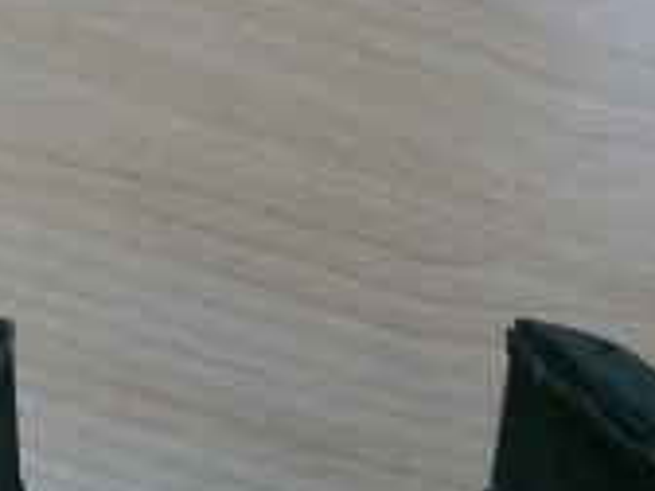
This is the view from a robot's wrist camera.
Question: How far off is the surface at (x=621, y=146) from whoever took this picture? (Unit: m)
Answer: About 0.210m

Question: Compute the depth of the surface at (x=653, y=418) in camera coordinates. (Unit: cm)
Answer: About 7.9cm

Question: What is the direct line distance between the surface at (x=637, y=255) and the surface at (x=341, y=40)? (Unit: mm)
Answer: About 85mm

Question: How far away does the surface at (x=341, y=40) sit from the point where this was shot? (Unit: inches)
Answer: About 8.6in

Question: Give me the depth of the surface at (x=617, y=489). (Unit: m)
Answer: About 0.080m

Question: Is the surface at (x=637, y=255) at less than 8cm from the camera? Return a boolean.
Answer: False

